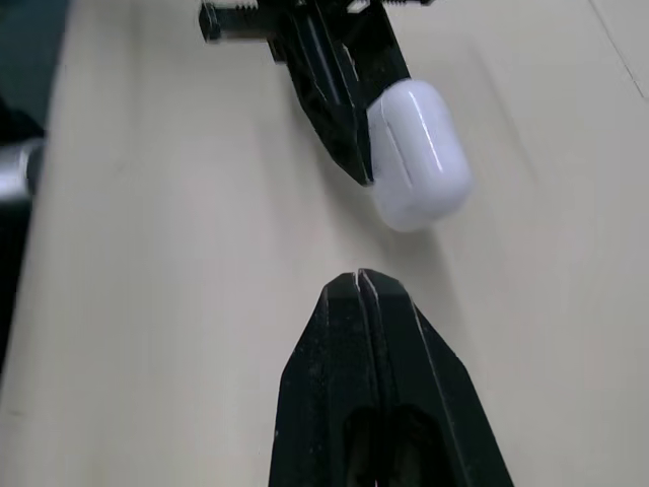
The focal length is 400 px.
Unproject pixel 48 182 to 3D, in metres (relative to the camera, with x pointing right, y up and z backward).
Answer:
(-0.160, 0.036, -0.224)

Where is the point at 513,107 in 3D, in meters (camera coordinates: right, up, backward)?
(0.120, 0.089, -0.253)

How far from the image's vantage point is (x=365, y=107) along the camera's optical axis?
15.6 cm

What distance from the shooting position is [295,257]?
0.201 m

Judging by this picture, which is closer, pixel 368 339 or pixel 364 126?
pixel 368 339

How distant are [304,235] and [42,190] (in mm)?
154

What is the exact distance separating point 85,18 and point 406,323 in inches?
11.95

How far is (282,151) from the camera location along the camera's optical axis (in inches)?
8.76

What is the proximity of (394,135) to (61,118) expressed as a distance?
210mm

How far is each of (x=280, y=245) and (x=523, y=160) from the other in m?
0.155

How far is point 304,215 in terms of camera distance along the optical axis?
21.1cm

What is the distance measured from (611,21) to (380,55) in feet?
0.822

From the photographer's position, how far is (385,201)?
0.157m

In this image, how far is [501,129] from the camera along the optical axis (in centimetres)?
24.5

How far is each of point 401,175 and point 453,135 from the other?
25 mm

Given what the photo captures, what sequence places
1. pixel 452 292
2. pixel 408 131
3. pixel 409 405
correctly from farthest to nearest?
pixel 452 292 > pixel 408 131 > pixel 409 405

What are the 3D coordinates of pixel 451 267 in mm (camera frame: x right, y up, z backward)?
(65, -11, -206)

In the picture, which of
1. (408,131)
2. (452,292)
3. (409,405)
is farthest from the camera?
(452,292)

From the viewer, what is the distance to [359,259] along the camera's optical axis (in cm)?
20.4

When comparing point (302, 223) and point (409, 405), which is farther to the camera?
point (302, 223)

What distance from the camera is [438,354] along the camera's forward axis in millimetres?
67

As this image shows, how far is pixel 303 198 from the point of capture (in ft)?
0.703
